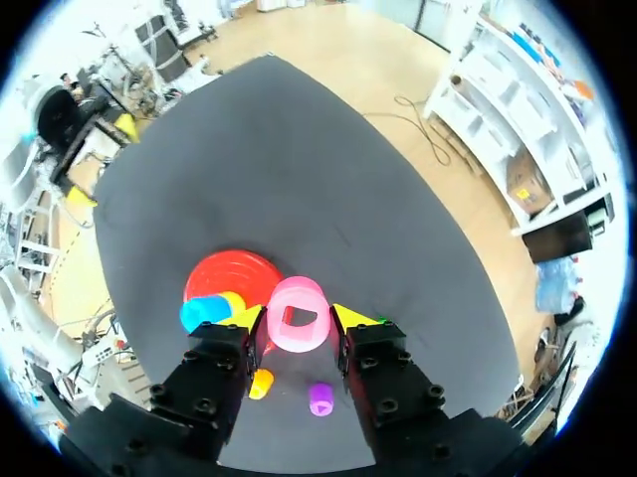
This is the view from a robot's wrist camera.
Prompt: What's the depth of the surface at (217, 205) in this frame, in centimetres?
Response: About 33.3 centimetres.

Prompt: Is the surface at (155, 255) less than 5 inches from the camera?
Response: No.

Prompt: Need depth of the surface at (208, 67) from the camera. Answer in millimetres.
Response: About 1469 millimetres.

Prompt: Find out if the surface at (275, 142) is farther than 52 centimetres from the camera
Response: No.

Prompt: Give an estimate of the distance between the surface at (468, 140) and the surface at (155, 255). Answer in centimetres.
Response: About 164.3 centimetres.

